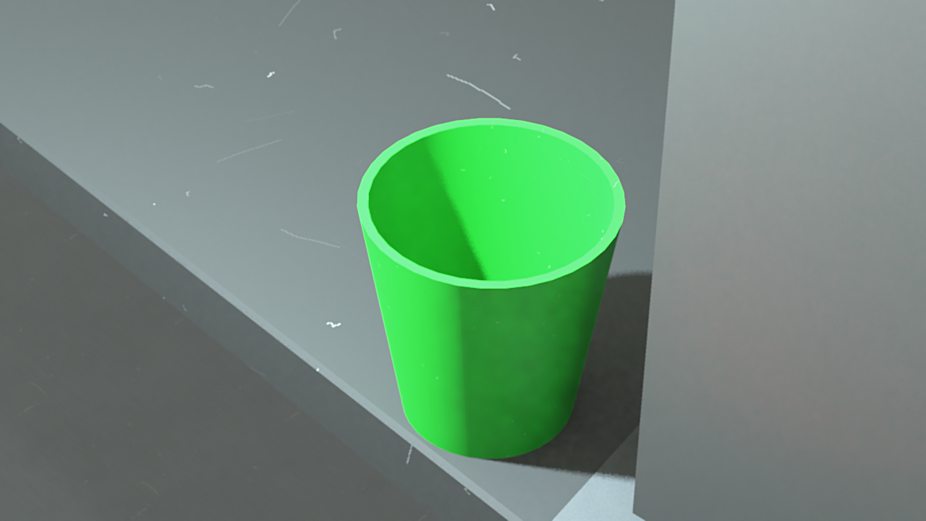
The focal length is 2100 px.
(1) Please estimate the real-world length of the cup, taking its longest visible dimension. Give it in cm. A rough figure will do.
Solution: Around 10 cm long.
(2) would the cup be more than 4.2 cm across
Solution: Yep.
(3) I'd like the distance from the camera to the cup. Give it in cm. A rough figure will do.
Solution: Maybe 68 cm.
